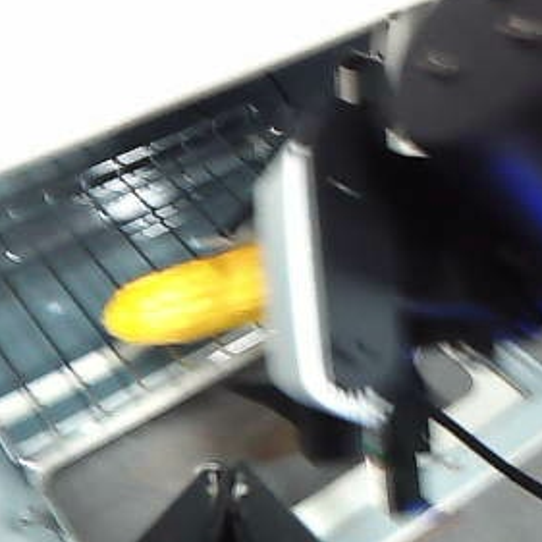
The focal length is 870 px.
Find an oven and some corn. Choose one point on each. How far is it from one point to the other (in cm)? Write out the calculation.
Oven: pixel (78, 6), depth ~ 39.9 cm
Corn: pixel (184, 296), depth ~ 42.2 cm
Difference across the image ~ 13.9 cm
Depth difference = 42.2 - 39.9 = 2.3 cm
Distance = sqrt(difference across the image**2 + depth difference**2) = sqrt(13.9**2 + 2.3**2) = 14.1 cm
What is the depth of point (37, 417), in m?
0.460
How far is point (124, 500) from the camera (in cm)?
46.7
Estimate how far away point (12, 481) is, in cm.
45.0
